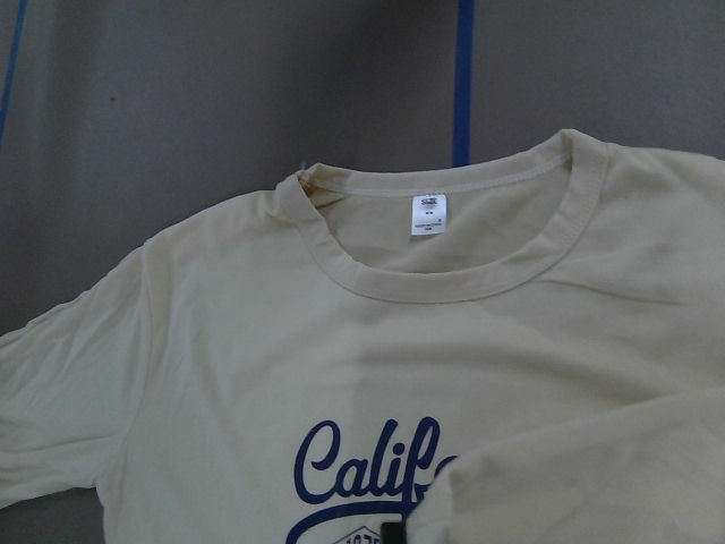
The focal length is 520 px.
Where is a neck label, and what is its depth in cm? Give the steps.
Pixel: (429, 212)
Opposite edges: (429, 194), (429, 235)
Size in the image = 235 - 194 = 41 px
Physical size ≈ 2.6 cm
Depth = focal length * physical size / size in the image = 520 * 2.6 / 41 = 33.0 cm
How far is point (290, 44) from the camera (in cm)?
37.4
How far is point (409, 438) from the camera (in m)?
0.295
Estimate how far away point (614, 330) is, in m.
0.272
